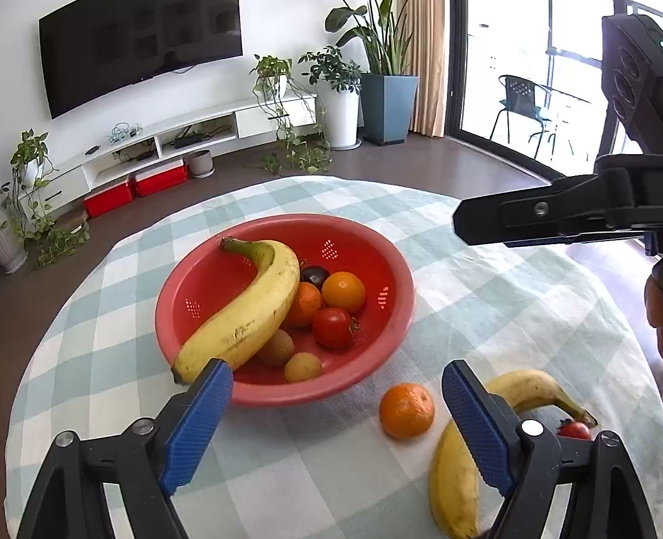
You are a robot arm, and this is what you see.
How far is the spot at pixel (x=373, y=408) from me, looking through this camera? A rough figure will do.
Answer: 0.2 meters
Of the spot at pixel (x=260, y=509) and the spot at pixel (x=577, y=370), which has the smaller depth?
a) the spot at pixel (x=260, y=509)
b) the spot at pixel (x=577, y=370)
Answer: a) the spot at pixel (x=260, y=509)
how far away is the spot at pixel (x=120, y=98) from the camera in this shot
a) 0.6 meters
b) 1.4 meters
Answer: b) 1.4 meters
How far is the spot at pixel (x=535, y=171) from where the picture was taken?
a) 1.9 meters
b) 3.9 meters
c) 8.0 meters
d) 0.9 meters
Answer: a) 1.9 meters
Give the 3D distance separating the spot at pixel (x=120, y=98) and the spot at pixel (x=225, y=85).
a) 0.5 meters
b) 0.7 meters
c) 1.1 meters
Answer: b) 0.7 meters
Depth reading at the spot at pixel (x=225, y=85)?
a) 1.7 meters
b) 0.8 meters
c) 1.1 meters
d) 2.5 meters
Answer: a) 1.7 meters
